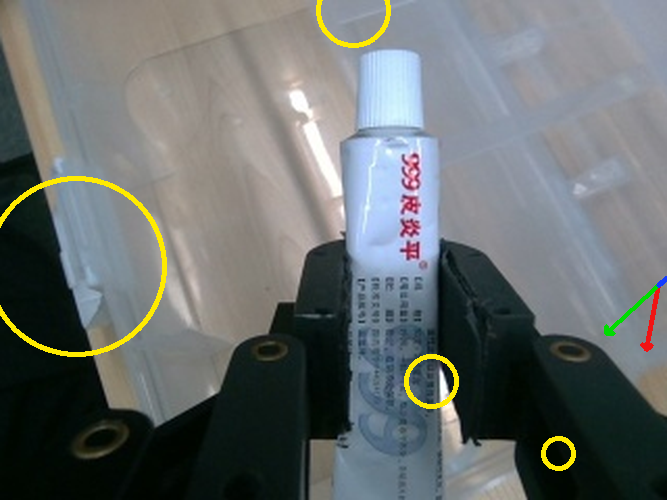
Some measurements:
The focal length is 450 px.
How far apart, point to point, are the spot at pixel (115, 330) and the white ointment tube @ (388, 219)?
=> 0.236 m
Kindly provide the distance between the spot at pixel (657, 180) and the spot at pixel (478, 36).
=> 0.166 m
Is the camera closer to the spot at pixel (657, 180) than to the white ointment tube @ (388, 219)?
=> no
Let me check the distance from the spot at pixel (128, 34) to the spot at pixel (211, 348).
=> 0.237 m
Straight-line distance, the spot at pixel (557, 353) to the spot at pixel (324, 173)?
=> 0.249 m
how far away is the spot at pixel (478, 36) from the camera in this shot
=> 0.336 m
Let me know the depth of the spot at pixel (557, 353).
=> 0.070 m
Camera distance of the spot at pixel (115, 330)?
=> 0.278 m
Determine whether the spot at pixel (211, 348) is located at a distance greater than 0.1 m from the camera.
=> yes
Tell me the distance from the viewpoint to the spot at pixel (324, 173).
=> 0.306 m
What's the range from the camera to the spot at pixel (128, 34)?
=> 0.334 m
